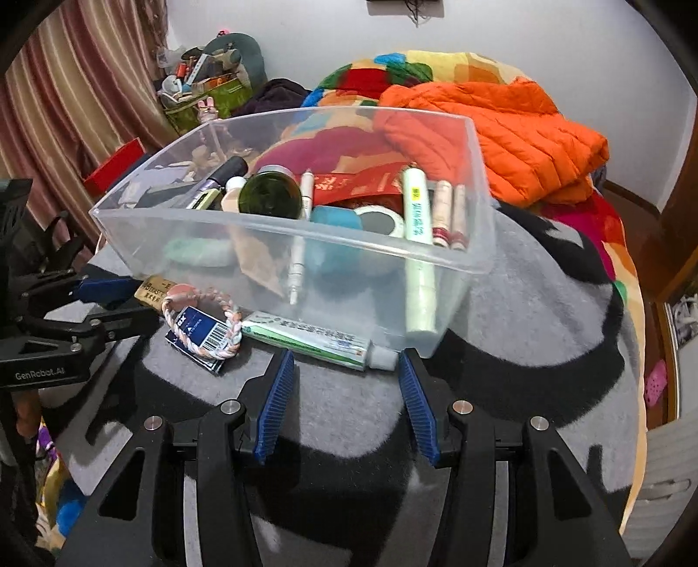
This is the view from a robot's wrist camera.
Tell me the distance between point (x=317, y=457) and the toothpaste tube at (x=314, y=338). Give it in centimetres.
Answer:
5.5
